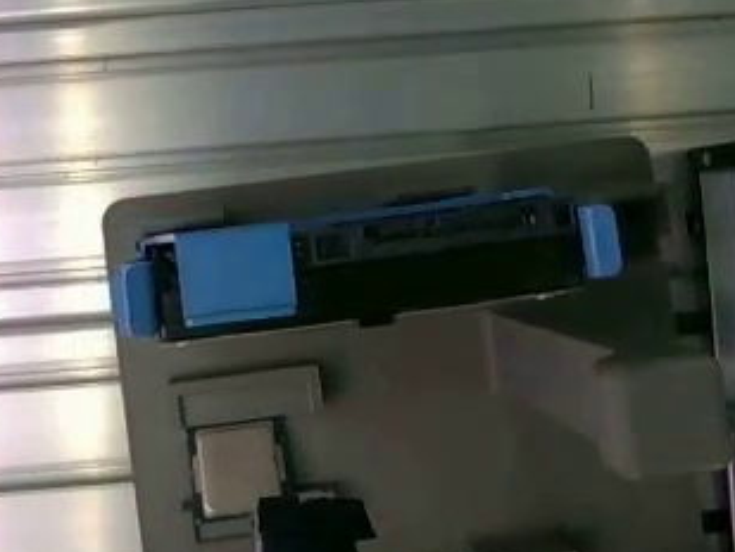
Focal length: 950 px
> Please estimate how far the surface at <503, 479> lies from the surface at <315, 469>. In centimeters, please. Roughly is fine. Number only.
7
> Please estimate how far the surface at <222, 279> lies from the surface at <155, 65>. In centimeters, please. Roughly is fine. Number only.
18
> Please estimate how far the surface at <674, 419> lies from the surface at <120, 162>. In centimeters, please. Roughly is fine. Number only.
22
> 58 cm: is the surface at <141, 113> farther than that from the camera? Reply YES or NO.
NO.
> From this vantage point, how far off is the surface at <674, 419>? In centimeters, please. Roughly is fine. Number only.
24
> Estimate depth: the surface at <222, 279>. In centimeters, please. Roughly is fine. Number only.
21
